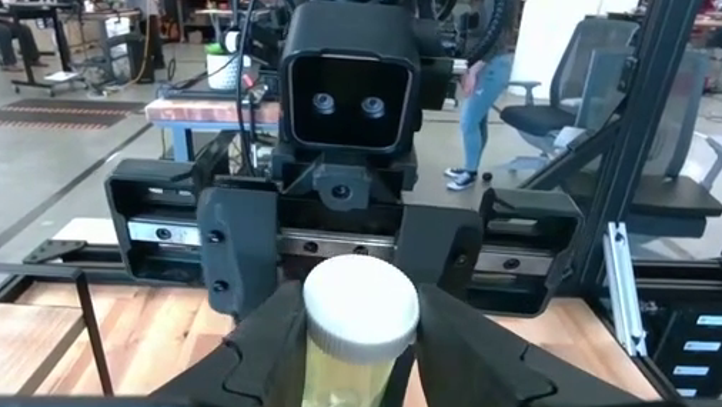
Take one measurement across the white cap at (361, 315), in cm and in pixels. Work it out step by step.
Real size ~ 2.5 cm
Endpoints: (361, 256), (361, 363)
Apparent size = 363 - 256 = 107 px
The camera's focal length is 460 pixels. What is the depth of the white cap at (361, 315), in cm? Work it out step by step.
Depth = focal length * real size / apparent size = 460 * 2.5 / 107 = 10.7 cm
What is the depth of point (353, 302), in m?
0.099
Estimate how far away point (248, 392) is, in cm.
6.0
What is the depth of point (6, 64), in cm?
528.8
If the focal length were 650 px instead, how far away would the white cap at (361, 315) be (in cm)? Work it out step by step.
Depth = focal length * real size / apparent size = 650 * 2.5 / 107 = 15.2 cm
